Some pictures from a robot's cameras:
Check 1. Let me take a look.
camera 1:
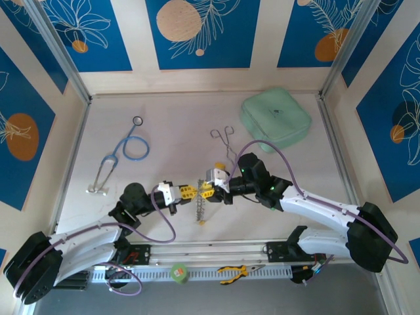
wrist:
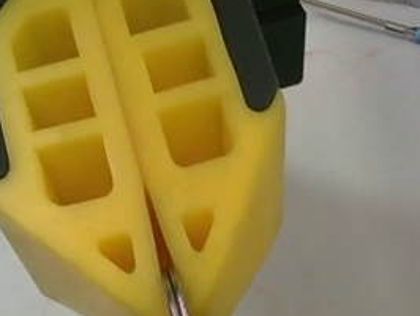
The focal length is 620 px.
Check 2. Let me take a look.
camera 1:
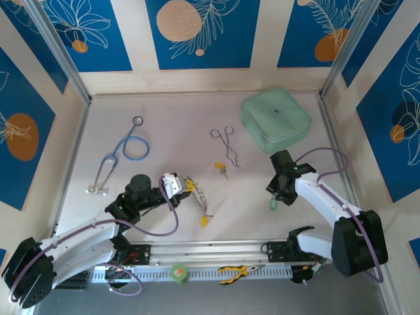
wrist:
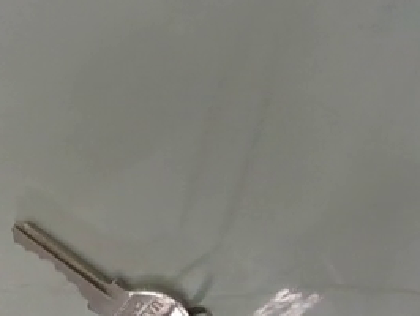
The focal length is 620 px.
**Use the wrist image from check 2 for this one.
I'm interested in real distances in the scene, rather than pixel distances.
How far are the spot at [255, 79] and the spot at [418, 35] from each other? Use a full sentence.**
As the crow flies, the spot at [255, 79] to the spot at [418, 35] is 2.9 cm.

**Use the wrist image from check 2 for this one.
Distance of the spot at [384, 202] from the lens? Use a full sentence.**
The z-distance from the camera to the spot at [384, 202] is 11.8 cm.

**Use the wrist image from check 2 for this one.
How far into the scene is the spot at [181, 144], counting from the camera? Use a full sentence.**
The distance between the camera and the spot at [181, 144] comes out to 11.7 cm.

